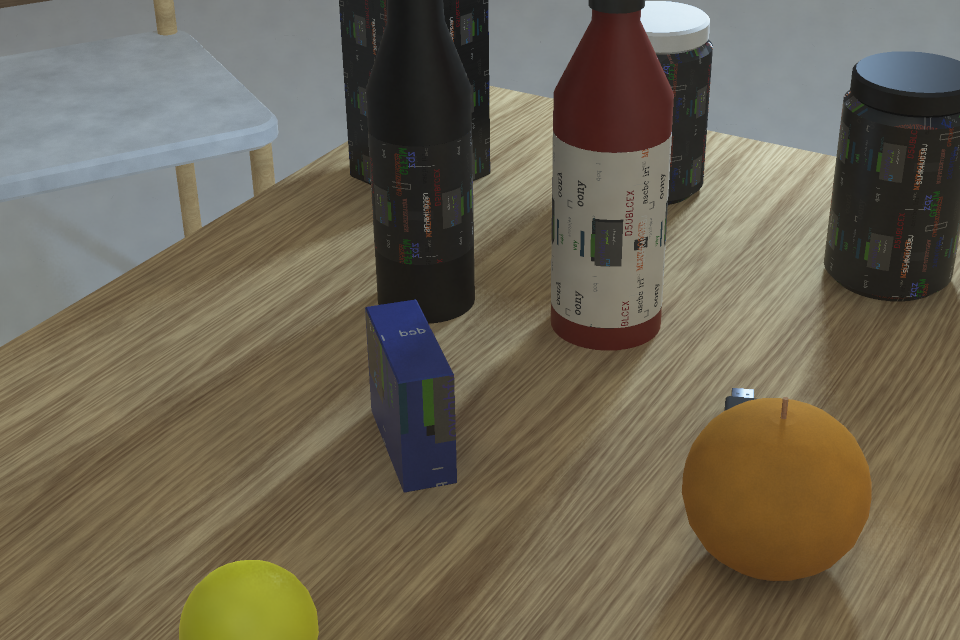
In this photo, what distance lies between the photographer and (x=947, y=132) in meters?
0.815

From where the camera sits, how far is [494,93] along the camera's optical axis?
3.880ft

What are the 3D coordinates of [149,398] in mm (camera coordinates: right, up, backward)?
(-183, -43, -794)

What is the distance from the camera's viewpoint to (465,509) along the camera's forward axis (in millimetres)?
704

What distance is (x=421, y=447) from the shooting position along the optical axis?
70.5cm

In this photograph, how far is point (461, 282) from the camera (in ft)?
2.813

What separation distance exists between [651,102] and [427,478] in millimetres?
232

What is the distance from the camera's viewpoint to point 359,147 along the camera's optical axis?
1023 millimetres

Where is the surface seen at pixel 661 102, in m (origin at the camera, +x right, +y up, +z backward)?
(0.097, 0.116, -0.767)

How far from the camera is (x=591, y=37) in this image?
761 millimetres

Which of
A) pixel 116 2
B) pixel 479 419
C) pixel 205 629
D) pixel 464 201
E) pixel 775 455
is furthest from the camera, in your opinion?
pixel 116 2

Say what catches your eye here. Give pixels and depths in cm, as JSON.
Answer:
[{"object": "bottle", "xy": [610, 184], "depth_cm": 77.8}, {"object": "jar", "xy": [897, 178], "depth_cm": 83.0}]

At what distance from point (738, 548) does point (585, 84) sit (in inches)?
10.61

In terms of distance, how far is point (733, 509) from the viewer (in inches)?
24.35

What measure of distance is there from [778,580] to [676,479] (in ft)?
0.317

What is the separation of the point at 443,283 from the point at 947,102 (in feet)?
1.001

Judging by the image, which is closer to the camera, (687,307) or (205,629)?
(205,629)

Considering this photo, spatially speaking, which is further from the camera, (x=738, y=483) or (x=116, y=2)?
(x=116, y=2)
